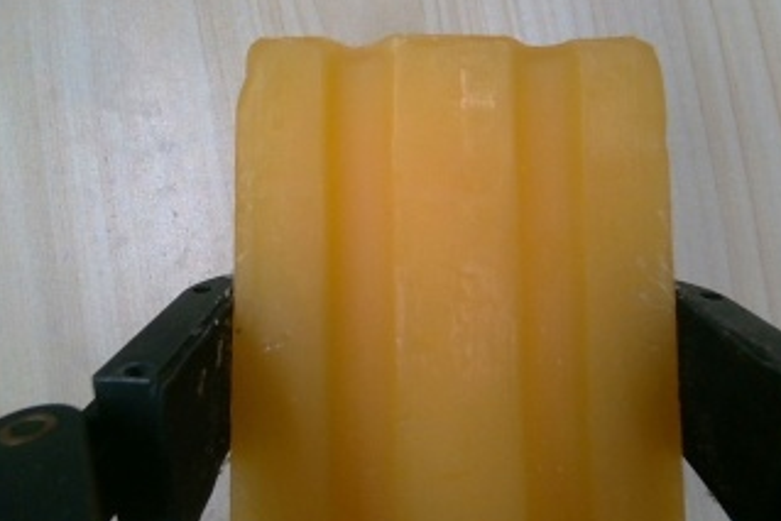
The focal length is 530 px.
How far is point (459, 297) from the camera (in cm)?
7.8
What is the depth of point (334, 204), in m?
0.08
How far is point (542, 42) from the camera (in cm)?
17.6
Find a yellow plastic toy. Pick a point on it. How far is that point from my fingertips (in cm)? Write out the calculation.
Where the fingertips would meet: pixel (435, 294), depth ≈ 11.2 cm
Yellow plastic toy: pixel (459, 302), depth ≈ 7.8 cm
Forward = object depth - fingertip depth = 7.8 - 11.2 = -3.4 cm
Right of the fingertips ≈ 0.1 cm
Down from the fingertips ≈ -0.1 cm
Total distance = sqrt(forward^2 + right^2 + down^2) = sqrt((-3.4)^2 + 0.1^2 + (-0.1)^2) = 3.4 cm
